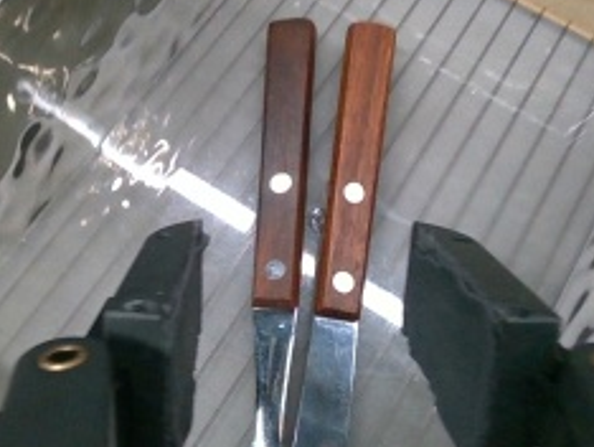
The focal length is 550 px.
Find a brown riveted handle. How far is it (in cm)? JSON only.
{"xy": [369, 46], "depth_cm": 17.9}
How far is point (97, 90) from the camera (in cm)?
16.4
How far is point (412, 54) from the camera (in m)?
0.195
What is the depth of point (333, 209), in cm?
16.6
